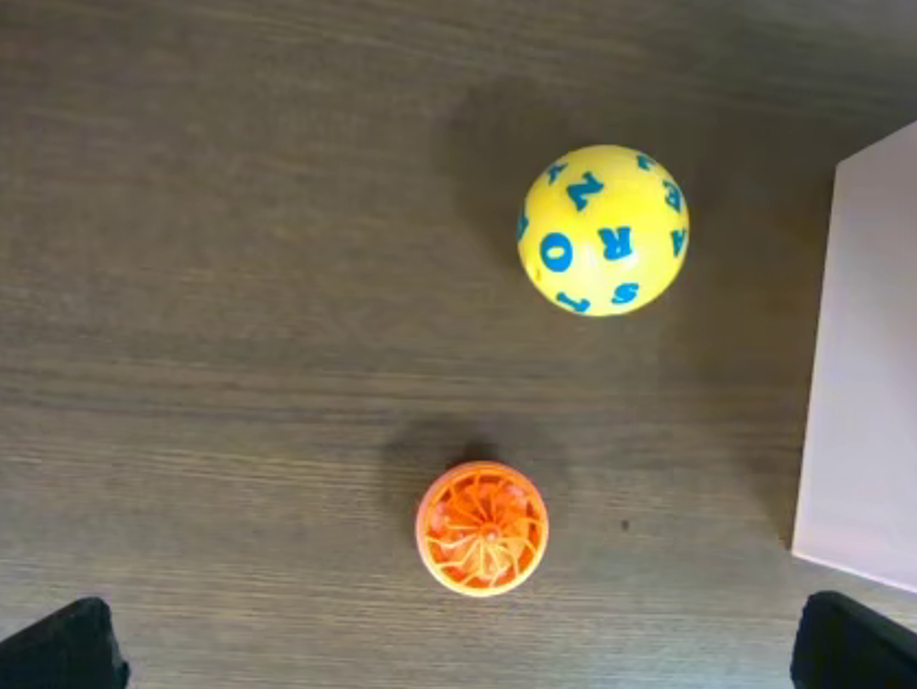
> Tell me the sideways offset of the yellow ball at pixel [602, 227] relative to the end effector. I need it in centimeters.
My estimate is 4.9 cm to the right.
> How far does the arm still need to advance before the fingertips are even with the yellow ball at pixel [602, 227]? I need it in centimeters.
Around 18.0 cm forward.
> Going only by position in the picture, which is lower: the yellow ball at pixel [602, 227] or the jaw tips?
In the picture, the jaw tips appear lower than the yellow ball at pixel [602, 227].
